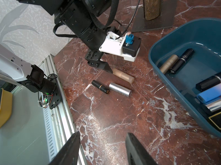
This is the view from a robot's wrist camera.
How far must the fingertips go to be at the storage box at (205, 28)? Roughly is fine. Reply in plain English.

I'd put it at 342 millimeters.

